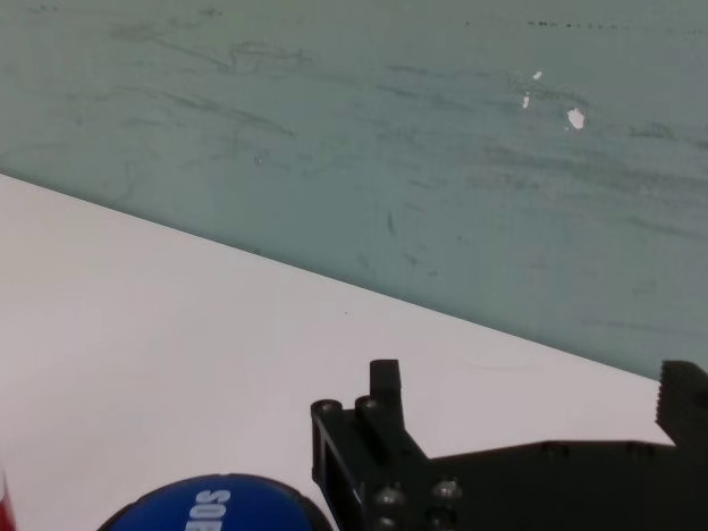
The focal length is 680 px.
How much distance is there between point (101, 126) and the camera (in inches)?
22.19

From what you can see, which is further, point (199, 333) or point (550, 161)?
point (199, 333)

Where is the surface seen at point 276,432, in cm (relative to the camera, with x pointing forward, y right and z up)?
(30.7, -3.5, -7.5)

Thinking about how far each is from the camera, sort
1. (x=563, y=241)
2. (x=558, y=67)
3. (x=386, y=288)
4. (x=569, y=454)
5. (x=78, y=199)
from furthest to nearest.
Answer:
(x=78, y=199) > (x=386, y=288) > (x=563, y=241) > (x=558, y=67) > (x=569, y=454)

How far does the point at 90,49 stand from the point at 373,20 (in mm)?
268

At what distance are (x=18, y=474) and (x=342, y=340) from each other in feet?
0.552

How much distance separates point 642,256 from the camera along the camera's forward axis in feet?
1.086

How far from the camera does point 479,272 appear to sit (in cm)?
39.0

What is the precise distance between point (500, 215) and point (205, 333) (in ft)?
0.581

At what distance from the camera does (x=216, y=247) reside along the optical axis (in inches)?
19.98

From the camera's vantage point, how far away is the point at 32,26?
1.880ft

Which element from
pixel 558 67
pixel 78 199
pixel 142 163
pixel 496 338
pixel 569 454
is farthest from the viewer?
pixel 78 199

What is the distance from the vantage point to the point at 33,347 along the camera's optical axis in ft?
1.240

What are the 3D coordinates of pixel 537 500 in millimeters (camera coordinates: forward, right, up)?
(107, 28, -37)

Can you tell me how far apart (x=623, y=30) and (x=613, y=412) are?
17.2cm

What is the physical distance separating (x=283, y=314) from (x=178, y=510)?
8.16 inches

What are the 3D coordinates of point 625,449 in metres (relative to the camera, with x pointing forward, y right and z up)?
(0.120, 0.048, -0.032)

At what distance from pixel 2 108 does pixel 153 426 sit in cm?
46.0

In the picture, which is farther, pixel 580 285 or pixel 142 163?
pixel 142 163

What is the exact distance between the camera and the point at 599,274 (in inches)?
13.67

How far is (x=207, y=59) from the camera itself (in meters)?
0.466

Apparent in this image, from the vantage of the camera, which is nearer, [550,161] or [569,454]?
[569,454]

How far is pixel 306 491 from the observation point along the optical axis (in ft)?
0.895
